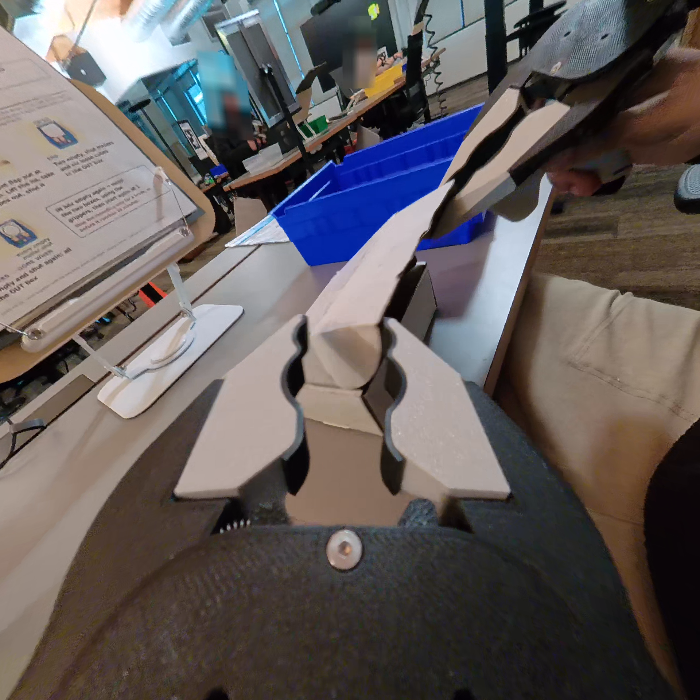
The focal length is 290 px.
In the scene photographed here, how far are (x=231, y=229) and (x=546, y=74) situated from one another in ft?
16.785

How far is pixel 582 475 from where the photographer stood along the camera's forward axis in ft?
0.738

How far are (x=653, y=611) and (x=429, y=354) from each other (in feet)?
0.667

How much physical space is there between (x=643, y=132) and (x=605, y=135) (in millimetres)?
20

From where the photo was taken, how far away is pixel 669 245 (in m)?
1.156

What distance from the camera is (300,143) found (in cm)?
129.9

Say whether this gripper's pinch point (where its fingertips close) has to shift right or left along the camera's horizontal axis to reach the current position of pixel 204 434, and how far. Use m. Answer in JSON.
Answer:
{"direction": "left", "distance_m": 0.037}

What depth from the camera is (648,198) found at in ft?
4.581

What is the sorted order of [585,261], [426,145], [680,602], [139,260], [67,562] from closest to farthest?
[680,602]
[67,562]
[139,260]
[426,145]
[585,261]

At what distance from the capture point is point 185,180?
16.08 inches

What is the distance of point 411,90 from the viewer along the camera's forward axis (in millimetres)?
3159

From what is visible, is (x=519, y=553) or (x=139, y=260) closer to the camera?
(x=519, y=553)

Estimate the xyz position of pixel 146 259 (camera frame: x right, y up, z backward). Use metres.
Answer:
(-0.239, 0.106, -0.345)

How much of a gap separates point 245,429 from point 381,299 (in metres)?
0.108

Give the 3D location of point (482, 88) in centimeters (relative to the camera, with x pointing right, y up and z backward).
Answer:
(204.5, 403.1, -451.9)

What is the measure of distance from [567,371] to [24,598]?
508 millimetres

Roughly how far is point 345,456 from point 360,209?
308mm

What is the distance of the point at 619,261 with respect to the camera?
1195 mm

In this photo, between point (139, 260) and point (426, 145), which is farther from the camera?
point (426, 145)

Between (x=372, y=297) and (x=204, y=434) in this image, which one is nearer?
(x=204, y=434)

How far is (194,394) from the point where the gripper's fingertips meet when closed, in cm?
29.5

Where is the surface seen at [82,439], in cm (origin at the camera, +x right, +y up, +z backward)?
(-35.5, -11.9, -38.9)

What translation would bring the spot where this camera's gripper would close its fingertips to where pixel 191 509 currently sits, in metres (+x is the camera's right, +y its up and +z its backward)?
(-0.032, -0.047, 0.093)

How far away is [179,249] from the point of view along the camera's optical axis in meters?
0.385

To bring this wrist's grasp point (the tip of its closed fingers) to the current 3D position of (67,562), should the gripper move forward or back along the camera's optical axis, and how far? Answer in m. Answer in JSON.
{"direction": "forward", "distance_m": 0.101}

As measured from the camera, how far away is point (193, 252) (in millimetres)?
4239

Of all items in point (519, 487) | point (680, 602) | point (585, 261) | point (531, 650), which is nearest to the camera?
point (531, 650)
